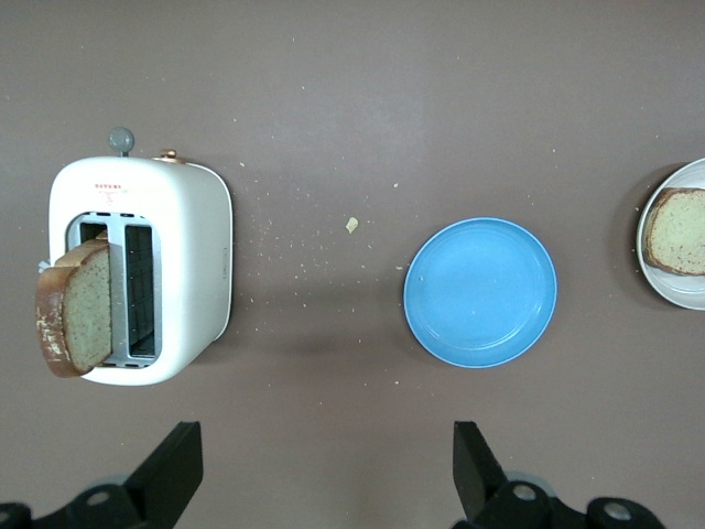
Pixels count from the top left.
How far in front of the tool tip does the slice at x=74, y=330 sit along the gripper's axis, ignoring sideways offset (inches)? 7.1 in
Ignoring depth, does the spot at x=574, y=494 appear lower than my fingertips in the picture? yes
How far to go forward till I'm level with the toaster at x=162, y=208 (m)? 0.234 m
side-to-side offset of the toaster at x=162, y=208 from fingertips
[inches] 6.6 in to the left
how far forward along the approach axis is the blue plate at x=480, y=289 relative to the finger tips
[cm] 40.4 cm
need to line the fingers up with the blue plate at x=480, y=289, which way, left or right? right
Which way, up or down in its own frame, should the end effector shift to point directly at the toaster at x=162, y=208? up
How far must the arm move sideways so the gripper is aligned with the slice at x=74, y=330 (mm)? 220 mm to the left
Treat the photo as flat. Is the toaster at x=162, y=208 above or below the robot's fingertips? above
